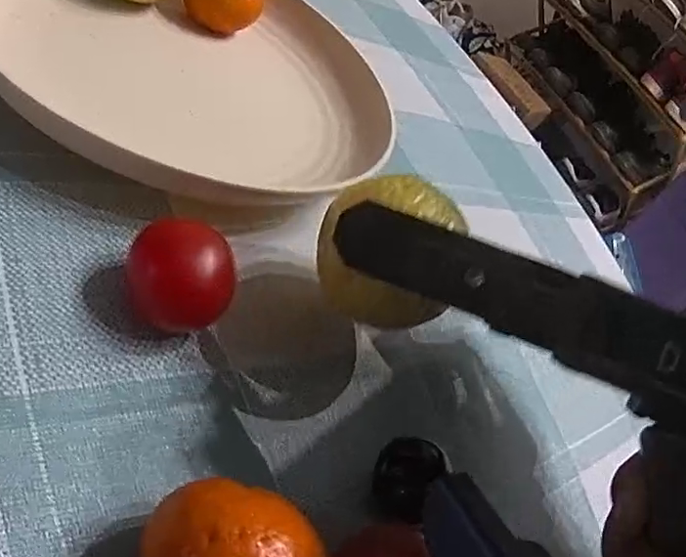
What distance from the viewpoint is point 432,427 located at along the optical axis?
0.229m

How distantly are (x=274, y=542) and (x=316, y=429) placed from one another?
7.5cm

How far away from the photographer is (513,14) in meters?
2.335

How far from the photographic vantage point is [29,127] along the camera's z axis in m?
0.199

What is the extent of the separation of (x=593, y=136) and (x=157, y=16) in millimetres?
1790

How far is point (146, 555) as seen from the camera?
4.70 inches

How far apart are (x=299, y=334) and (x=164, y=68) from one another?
0.143 metres

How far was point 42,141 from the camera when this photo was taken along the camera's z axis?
0.653 ft

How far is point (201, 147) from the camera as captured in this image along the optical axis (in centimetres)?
24.2

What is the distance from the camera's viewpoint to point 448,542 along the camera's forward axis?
0.349ft

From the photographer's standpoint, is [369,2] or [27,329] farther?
[369,2]

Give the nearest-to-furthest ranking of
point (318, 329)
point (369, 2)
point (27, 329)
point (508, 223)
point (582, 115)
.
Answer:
point (27, 329) → point (318, 329) → point (508, 223) → point (369, 2) → point (582, 115)

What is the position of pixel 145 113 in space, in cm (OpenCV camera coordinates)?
(-8.0, -7.0, 23.5)

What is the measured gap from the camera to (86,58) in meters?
0.236

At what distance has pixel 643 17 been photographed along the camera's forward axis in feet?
5.631

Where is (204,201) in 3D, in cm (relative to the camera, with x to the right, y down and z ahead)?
(-5.3, -3.0, 22.6)

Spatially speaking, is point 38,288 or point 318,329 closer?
point 38,288

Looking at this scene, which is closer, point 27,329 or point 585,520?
point 27,329

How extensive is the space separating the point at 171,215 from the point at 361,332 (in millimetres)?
86

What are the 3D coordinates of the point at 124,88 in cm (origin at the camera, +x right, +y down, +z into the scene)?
(-9.1, -8.3, 23.8)

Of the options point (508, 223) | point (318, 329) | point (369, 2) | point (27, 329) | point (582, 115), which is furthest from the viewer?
point (582, 115)

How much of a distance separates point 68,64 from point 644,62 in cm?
192.2

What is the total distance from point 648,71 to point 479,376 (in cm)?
180.4
